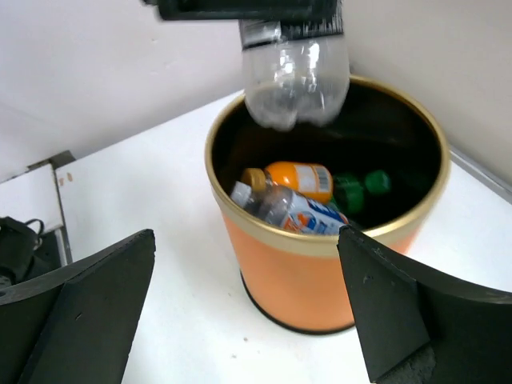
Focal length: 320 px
(1) Quick check: fingertips to the green bottle at (353, 190), along the approach axis, how far? Tell me briefly.
Solution: Estimated 0.197 metres.
(2) What depth does the camera see the orange bottle at (308, 179) at? Tell me briefly.
Solution: I'd say 0.409 metres.
(3) Looking at the image, is the green bottle at (353, 190) situated on the gripper's left or right? Tell me briefly.
Solution: Right!
